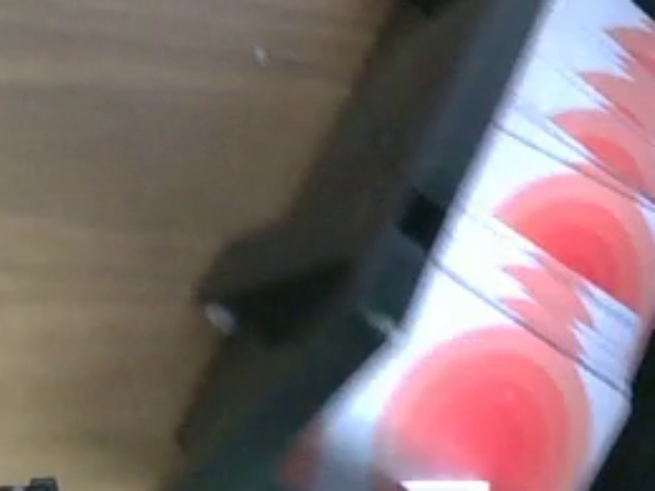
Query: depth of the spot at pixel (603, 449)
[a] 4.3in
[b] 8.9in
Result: b
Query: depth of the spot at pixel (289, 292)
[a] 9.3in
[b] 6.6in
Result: b
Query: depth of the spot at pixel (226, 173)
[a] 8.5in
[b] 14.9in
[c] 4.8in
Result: a
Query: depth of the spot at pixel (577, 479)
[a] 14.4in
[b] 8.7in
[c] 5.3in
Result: b
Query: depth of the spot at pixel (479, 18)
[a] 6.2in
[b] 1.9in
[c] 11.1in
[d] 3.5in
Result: a
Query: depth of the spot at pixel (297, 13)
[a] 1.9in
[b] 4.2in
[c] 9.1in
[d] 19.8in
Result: c
